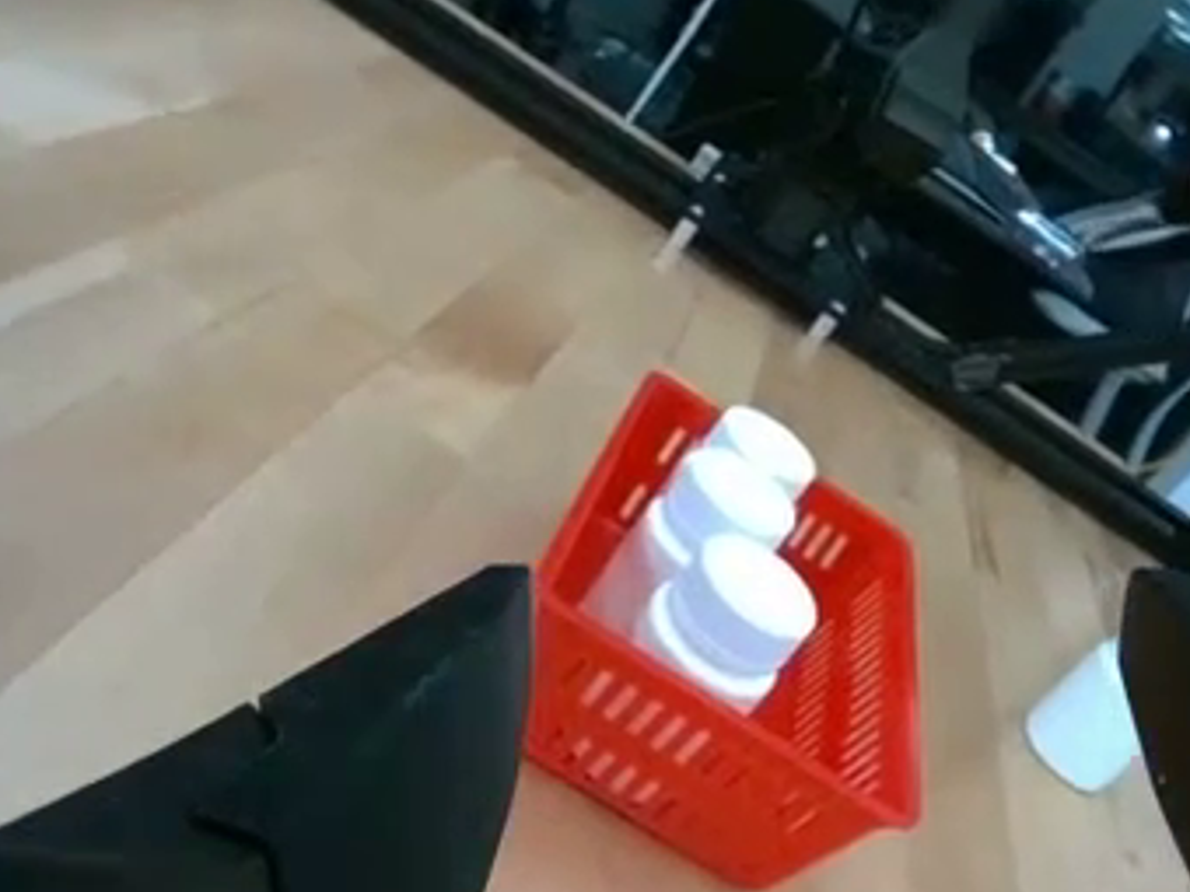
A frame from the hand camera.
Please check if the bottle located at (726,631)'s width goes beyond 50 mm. Nope
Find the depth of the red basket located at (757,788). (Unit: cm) 29.6 cm
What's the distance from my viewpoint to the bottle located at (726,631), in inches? 11.7 in
